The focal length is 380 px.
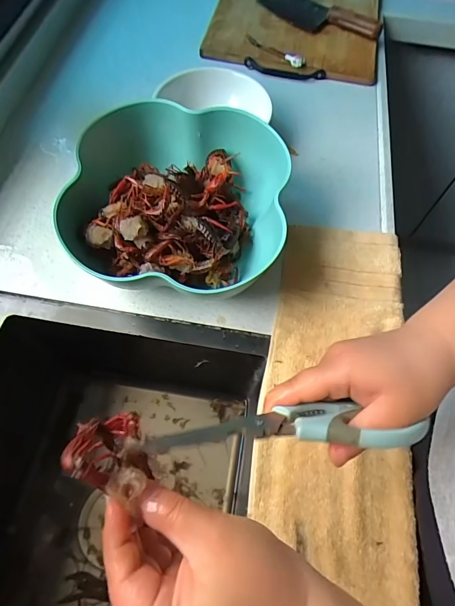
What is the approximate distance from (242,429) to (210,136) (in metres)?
0.369

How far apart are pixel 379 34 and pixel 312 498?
764 millimetres

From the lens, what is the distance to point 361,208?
1.772 feet

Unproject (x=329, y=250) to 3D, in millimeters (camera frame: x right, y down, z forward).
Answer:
(131, -67, 488)

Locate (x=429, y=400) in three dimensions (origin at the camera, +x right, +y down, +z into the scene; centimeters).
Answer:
(12.7, 6.2, 24.1)

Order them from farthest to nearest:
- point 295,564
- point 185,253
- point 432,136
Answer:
point 432,136 > point 185,253 > point 295,564

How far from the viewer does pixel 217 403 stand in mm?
574

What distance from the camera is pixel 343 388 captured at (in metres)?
0.245

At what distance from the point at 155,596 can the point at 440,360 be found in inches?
8.18

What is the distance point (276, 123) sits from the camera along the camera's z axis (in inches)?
22.85

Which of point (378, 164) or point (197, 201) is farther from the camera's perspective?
point (378, 164)

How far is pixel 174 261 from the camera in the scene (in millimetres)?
409

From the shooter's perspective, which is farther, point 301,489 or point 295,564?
point 301,489

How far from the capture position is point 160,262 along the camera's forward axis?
0.408m

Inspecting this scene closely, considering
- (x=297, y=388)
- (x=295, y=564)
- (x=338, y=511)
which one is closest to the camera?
(x=295, y=564)

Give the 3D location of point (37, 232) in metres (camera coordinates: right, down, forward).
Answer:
(-0.243, -0.090, 0.489)

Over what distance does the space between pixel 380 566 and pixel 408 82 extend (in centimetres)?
95.9

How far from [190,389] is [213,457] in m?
0.103

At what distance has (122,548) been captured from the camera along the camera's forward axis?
0.593 feet

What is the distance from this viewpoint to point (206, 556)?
0.180 m

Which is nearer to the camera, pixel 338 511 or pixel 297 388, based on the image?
pixel 297 388

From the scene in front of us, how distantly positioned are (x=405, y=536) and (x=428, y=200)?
1137 millimetres

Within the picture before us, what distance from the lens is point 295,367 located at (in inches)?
16.51
